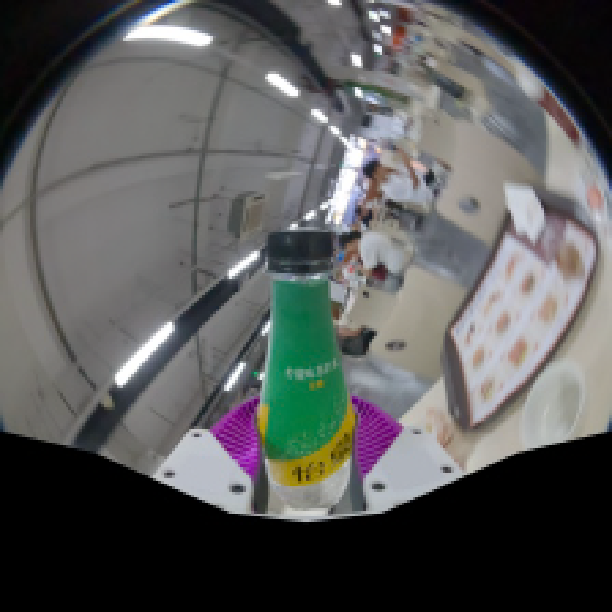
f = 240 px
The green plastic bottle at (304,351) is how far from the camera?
3.6 in.
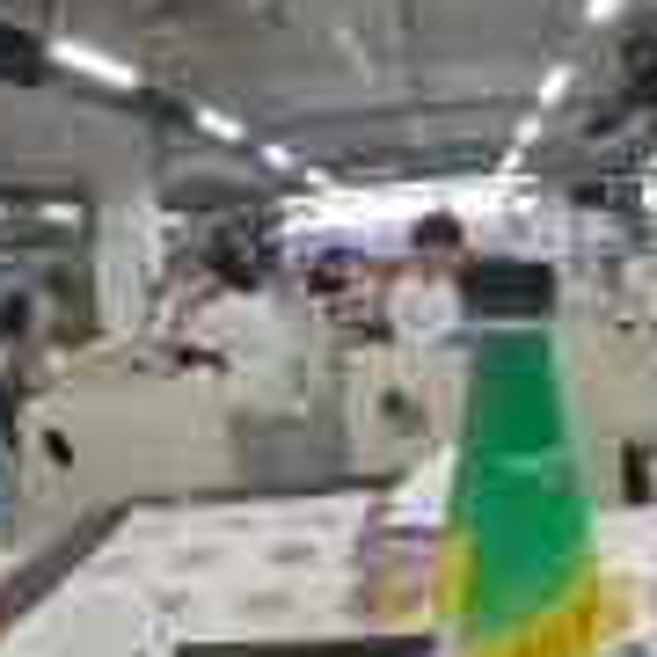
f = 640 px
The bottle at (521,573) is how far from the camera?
6.4 in.
